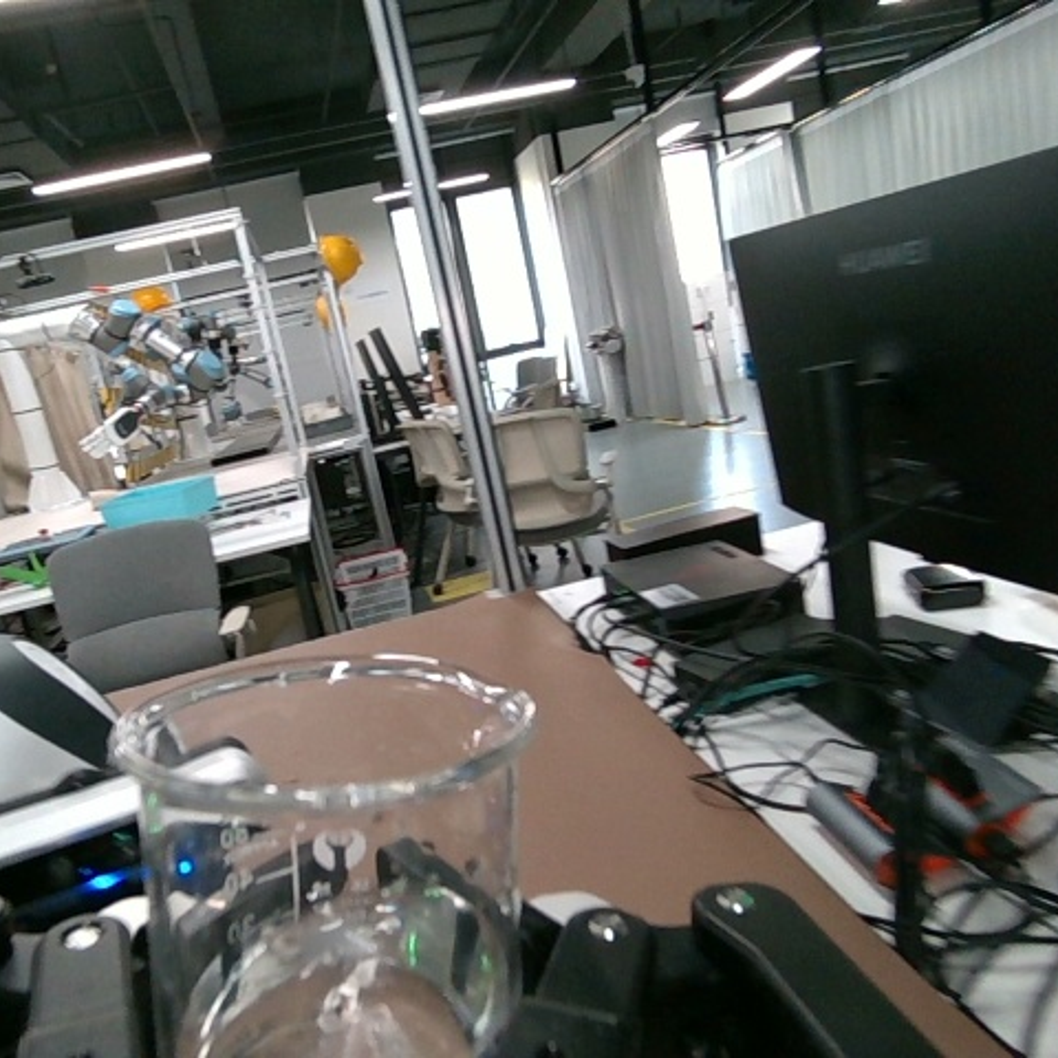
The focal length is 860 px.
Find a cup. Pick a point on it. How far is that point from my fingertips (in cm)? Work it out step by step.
Where the fingertips would meet: pixel (369, 843), depth ≈ 16.4 cm
Cup: pixel (336, 893), depth ≈ 9.2 cm
Forward = object depth - fingertip depth = 9.2 - 16.4 = -7.2 cm
Right of the fingertips ≈ 0.1 cm
Down from the fingertips ≈ -2.1 cm
Total distance = sqrt(forward^2 + right^2 + down^2) = sqrt((-7.2)^2 + 0.1^2 + (-2.1)^2) = 7.5 cm
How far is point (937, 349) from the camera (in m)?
0.671
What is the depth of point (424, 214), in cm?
122.4
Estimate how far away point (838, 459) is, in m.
0.716
